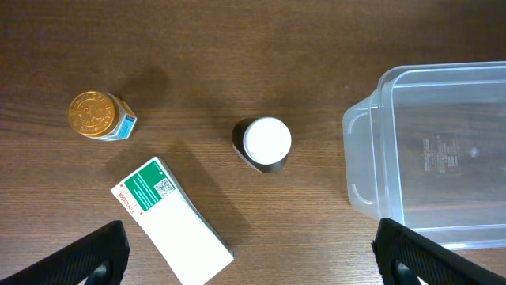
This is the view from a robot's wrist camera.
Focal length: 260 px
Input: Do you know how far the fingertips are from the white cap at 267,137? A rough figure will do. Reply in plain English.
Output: I'd put it at 7 cm.
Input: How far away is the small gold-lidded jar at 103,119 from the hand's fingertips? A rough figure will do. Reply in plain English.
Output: roughly 18 cm
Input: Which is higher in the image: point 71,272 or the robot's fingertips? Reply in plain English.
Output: The robot's fingertips are higher in the image.
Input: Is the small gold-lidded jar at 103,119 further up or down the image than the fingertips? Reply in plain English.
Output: The small gold-lidded jar at 103,119 is further up in the image.
